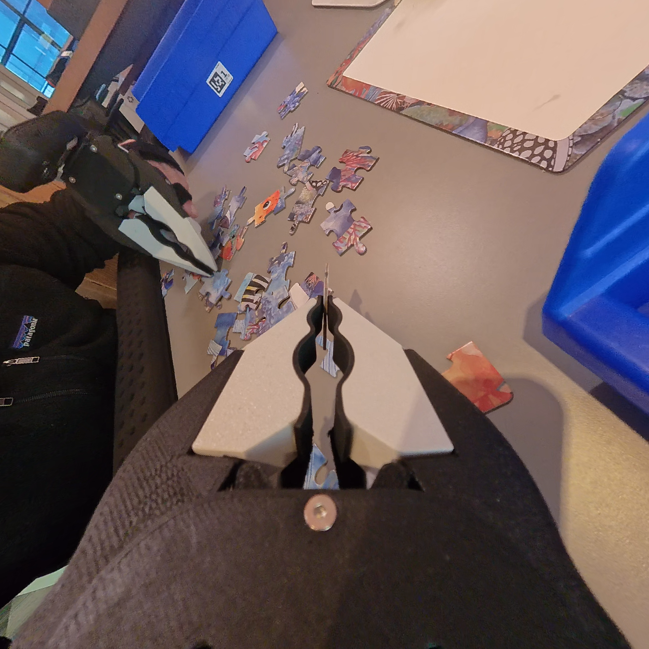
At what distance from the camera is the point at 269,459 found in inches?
2.65

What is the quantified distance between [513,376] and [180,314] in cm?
36.3

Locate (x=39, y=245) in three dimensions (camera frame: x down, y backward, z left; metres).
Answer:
(-0.119, -0.411, 0.430)

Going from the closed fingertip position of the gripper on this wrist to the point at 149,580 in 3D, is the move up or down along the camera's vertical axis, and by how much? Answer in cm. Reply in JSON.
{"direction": "down", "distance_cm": 5.4}

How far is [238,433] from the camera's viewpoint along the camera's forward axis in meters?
0.07

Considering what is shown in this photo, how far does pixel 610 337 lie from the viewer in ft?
0.27

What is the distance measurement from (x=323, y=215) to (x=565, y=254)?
21.3 cm

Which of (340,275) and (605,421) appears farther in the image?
(340,275)

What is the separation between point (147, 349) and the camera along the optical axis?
33.3cm

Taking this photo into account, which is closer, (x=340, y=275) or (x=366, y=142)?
(x=340, y=275)

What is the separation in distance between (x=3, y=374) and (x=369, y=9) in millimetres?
580

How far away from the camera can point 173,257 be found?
1.022 ft

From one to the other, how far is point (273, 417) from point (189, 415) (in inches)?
0.88

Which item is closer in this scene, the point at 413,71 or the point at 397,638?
the point at 397,638

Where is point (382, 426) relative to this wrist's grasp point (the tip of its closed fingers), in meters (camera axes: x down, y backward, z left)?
(0.041, 0.083, -0.014)

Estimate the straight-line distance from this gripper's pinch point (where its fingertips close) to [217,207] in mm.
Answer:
330

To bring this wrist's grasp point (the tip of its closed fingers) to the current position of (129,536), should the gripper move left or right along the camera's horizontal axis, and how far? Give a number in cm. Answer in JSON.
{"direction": "left", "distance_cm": 3.6}

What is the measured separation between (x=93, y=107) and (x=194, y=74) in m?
0.43

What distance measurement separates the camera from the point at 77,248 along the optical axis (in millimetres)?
454

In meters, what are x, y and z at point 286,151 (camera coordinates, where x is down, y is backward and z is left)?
(-0.212, -0.333, 0.047)

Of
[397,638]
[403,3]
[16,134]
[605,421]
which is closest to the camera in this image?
[397,638]

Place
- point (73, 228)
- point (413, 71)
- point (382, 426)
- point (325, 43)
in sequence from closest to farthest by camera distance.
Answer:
point (382, 426) < point (413, 71) < point (325, 43) < point (73, 228)

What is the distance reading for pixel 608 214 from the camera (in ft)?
0.20

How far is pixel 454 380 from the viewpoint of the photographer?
14.9 cm

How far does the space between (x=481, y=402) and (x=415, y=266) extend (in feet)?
0.30

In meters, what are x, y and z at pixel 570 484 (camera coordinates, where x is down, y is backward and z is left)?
(0.066, -0.113, -0.102)

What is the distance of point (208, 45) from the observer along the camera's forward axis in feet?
1.47
